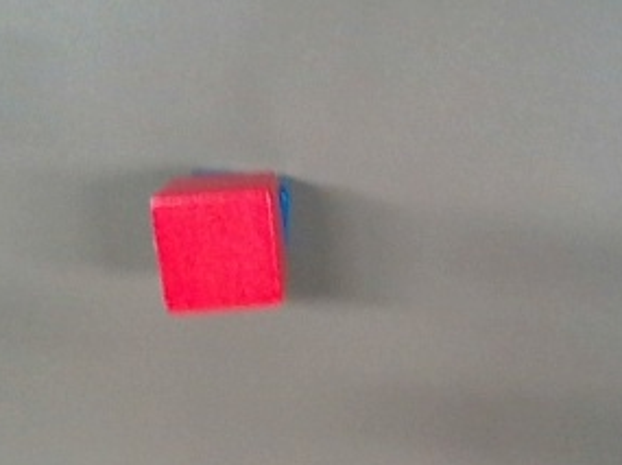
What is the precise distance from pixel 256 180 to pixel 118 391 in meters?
0.145

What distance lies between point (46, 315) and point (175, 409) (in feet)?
0.279

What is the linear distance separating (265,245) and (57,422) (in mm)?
186

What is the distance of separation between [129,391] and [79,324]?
0.150 feet

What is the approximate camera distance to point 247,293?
1.205 feet

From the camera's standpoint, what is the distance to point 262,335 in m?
0.450

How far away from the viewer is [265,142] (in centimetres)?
43.1

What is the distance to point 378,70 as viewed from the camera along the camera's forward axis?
42.4cm

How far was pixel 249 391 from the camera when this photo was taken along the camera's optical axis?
0.456 meters

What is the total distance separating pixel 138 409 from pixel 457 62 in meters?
0.248

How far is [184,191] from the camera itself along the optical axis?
37.4 centimetres

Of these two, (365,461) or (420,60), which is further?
(365,461)

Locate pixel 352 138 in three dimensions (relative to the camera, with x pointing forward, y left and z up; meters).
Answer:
(0.430, -0.021, 0.046)

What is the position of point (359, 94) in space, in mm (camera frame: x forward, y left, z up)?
(426, -24, 67)

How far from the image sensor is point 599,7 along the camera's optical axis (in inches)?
16.36

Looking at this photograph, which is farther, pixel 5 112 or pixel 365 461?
pixel 365 461

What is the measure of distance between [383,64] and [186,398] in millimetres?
204

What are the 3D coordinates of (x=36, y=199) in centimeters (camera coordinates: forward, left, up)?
(44.0, 14.0, 1.6)

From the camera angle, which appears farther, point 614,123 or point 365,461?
point 365,461

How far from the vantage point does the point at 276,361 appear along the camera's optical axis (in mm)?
453

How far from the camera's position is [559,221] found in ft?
1.426
